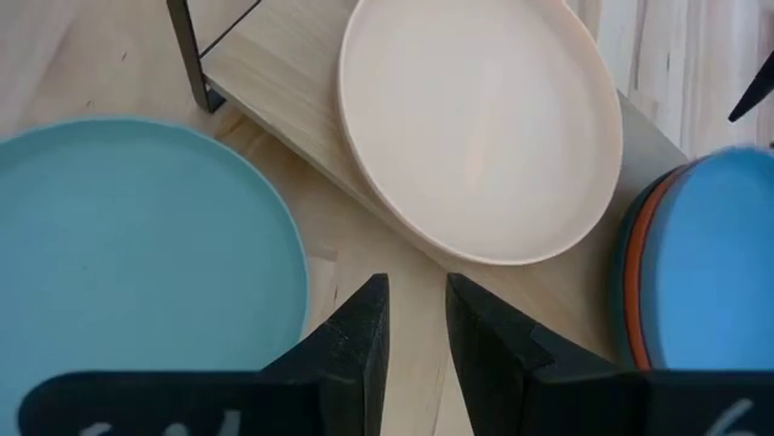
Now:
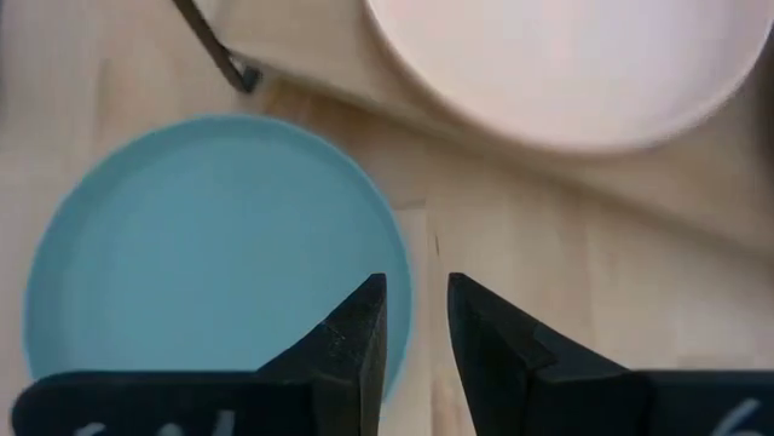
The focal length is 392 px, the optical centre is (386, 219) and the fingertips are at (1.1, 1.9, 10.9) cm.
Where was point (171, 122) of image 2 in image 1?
[119, 115]
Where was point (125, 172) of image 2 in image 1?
[54, 148]
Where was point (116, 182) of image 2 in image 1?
[40, 154]
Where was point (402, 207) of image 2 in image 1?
[315, 254]
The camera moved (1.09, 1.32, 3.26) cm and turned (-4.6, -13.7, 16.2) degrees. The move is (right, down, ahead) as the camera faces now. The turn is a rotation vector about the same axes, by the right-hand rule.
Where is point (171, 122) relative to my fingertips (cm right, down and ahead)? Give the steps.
In image 1: (119, 115)
Lens distortion: small
Without the rotation = (119, 115) rotated by (4.6, 13.7, -16.2) degrees = (216, 155)
Disparity in x = 216 - 171 = 45 px
Pixels from centre = 216 - 386 = -170 px
Depth = (focal length · move right - pixels from centre · move ahead) / disparity = (392 · 1.09 - (-170) · 3.26) / 45 = (427.28 - (-554.2)) / 45 = 981.48 / 45 = 21.8 cm
Right of the camera = (x - centre x) · depth / focal length = (171 - 386) · 21.8 / 392 = -12.0 cm
Down from the camera = (y - centre y) · depth / focal length = (122 - 219) · 21.8 / 392 = -5.4 cm
Offset = (right, down, depth) - fingertips = (-12.0, -5.4, 21.8) - (1.1, 1.9, 10.9) = (-13.1, -7.3, 10.9) cm
Between the fingers? no
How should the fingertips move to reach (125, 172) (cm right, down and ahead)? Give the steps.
In image 1: (54, 148)
Lens distortion: small
Without the rotation = (54, 148) rotated by (4.6, 13.7, -16.2) degrees = (178, 199)
Disparity in x = 178 - 125 = 53 px
Pixels from centre = 178 - 386 = -208 px
Depth = (focal length · move right - pixels from centre · move ahead) / disparity = (392 · 1.09 - (-208) · 3.26) / 53 = (427.28 - (-678.08)) / 53 = 1105.36 / 53 = 20.9 cm
Right of the camera ≈ -14.1 cm
Down from the camera ≈ -2.5 cm
Offset = (right, down, depth) - fingertips = (-14.1, -2.5, 20.9) - (1.1, 1.9, 10.9) = (-15.2, -4.4, 10.0) cm
Between the fingers? no
